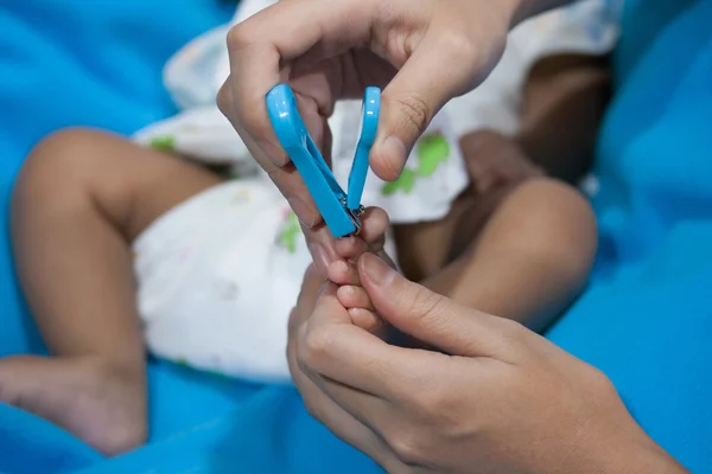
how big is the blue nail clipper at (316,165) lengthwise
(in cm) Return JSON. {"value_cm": 7.2}
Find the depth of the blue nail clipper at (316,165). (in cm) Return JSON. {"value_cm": 46.0}
